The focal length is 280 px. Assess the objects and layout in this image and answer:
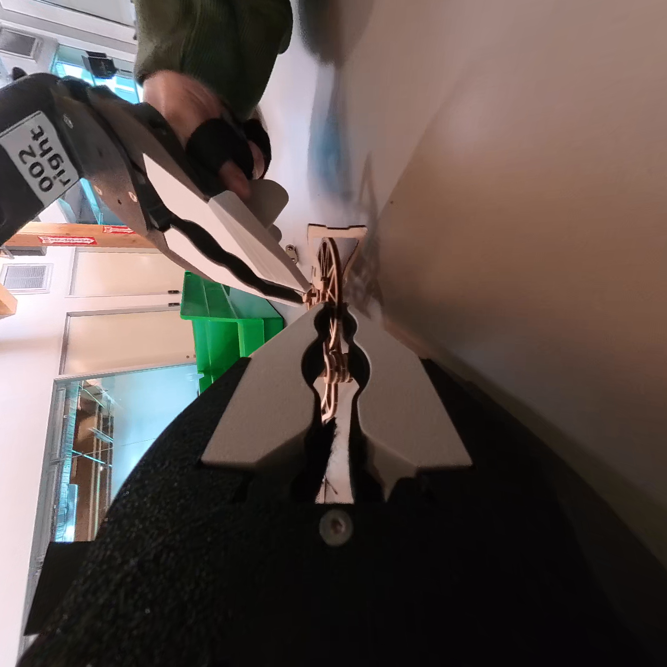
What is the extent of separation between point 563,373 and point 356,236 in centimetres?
10.1

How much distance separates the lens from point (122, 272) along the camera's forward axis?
4.368 meters

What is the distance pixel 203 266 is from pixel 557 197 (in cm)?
17.9

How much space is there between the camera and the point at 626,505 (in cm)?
6.4

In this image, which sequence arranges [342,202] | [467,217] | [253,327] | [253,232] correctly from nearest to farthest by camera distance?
[467,217] < [253,232] < [342,202] < [253,327]

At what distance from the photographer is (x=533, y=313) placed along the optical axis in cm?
7.8

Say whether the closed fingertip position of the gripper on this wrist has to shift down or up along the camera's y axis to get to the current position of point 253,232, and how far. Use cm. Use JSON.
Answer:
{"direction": "up", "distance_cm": 3.7}

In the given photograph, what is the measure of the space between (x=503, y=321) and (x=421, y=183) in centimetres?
6.4

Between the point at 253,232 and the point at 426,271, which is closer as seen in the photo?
the point at 426,271

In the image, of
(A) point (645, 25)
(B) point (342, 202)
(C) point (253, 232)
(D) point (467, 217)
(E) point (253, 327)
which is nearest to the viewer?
(A) point (645, 25)

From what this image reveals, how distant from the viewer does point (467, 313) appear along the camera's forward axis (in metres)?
0.098

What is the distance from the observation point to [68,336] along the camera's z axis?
3.680 m

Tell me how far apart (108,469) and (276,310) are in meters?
4.403

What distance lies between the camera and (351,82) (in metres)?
0.149

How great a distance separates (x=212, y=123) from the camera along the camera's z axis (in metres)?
0.146

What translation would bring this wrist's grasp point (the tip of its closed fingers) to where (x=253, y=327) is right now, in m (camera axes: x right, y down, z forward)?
(-0.083, 0.009, 0.136)

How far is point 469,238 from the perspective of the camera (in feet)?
0.308

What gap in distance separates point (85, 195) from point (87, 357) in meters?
2.944

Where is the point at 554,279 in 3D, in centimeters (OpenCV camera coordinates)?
(5.8, -1.4, 7.3)

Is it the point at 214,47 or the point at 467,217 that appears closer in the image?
the point at 467,217

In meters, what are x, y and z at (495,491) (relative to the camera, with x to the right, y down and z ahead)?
(0.034, 0.033, 0.059)

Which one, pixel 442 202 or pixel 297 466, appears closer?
pixel 297 466

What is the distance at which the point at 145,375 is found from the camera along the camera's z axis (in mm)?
3768

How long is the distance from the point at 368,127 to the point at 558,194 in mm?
103

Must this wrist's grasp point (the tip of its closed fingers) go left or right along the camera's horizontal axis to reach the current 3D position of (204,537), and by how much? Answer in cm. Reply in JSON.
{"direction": "left", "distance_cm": 2.2}

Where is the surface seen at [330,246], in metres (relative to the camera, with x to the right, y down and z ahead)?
(-0.001, -0.043, 0.140)

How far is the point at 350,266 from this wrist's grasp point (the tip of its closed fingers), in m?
0.027
